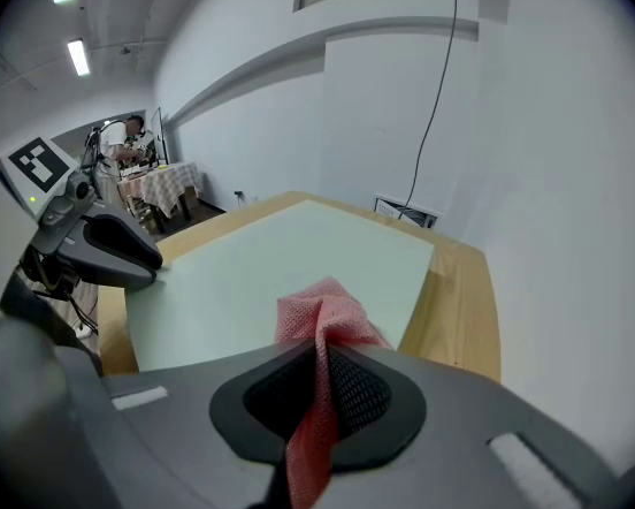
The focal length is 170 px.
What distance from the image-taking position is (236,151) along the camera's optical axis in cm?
140.8

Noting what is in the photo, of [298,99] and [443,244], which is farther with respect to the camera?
[298,99]

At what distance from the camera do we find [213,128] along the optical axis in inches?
57.46

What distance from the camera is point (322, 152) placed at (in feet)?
2.664

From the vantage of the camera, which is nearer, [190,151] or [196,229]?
[196,229]

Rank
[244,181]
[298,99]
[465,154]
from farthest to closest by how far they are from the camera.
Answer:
[244,181] → [298,99] → [465,154]

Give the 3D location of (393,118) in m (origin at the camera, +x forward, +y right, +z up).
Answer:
(0.546, 0.301, 0.546)

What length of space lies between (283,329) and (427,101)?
0.813 metres

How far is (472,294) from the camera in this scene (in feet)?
0.702

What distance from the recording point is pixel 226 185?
5.906 ft

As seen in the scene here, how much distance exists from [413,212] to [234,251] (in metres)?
0.743

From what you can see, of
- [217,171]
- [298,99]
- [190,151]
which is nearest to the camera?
[298,99]

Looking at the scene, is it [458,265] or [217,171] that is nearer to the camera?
[458,265]

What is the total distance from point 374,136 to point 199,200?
2922 mm

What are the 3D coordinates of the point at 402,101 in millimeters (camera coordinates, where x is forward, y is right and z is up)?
(493, 322, 591)

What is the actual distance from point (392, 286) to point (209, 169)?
249.2cm

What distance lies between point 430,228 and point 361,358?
31.38 inches

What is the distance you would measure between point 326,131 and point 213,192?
1999 millimetres

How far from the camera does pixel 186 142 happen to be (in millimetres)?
1989

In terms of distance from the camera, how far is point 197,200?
2420 millimetres

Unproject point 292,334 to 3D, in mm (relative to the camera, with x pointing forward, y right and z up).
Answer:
(118, -18, -57)

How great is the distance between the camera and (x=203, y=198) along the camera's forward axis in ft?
7.940

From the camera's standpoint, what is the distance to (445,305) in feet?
0.657
